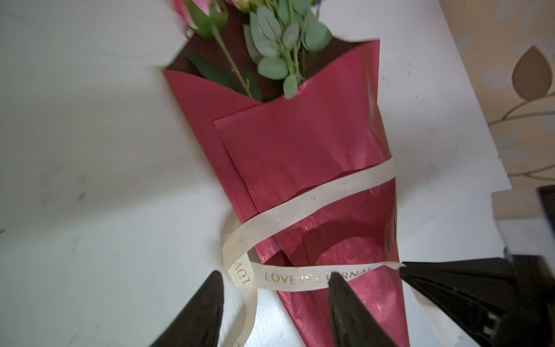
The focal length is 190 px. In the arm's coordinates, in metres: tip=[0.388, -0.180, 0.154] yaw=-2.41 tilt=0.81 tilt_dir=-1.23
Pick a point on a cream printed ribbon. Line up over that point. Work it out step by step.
Cream printed ribbon: at (251, 275)
Spot straight below the gripper: (230, 254)
Offset right in the picture: about 0.024 m
Offset up in the picture: about -0.020 m
Picture right, in the arm's axes = (cos(yaw), sin(yaw)) = (cos(-2.41), sin(-2.41)) = (-0.744, -0.668)
Picture up, in the arm's axes = (-sin(yaw), cos(yaw)) = (0.668, -0.744)
Move = offset right * picture right + offset up * picture up = 0.024 * (-0.744, -0.668) + (-0.020) * (0.668, -0.744) = (-0.031, -0.001) m
Goal = tip + move = (0.388, -0.180) + (-0.031, -0.001) = (0.357, -0.181) m
Distance to move = sqrt((-0.031)^2 + (-0.001)^2) = 0.031 m
Lined up before the move (within 0.02 m)? 0.031 >= 0.02, so no
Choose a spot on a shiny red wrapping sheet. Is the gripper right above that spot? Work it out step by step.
Shiny red wrapping sheet: at (278, 147)
Spot straight below the gripper: (230, 254)
Offset right in the picture: about 0.048 m
Offset up in the picture: about 0.117 m
Picture right, in the arm's axes = (cos(yaw), sin(yaw)) = (cos(-2.41), sin(-2.41)) = (-0.744, -0.668)
Picture up, in the arm's axes = (-sin(yaw), cos(yaw)) = (0.668, -0.744)
Move = offset right * picture right + offset up * picture up = 0.048 * (-0.744, -0.668) + 0.117 * (0.668, -0.744) = (0.042, -0.119) m
Goal = tip + move = (0.388, -0.180) + (0.042, -0.119) = (0.430, -0.299) m
Distance to move = sqrt(0.042^2 + (-0.119)^2) = 0.126 m
Lined up (within 0.02 m)? 0.126 >= 0.02, so no
